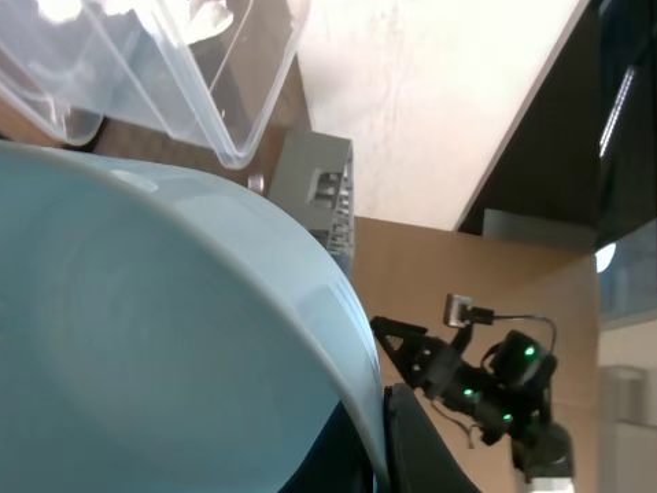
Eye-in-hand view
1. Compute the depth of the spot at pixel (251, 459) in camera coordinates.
About 14.4 centimeters.
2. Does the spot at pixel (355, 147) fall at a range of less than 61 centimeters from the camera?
No.
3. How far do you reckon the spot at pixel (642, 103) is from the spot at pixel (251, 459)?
About 238.1 centimeters.
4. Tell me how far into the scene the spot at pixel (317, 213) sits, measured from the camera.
About 63.3 centimeters.
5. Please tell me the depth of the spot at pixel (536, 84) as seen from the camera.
About 61.8 centimeters.
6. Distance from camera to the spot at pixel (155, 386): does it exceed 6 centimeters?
Yes.
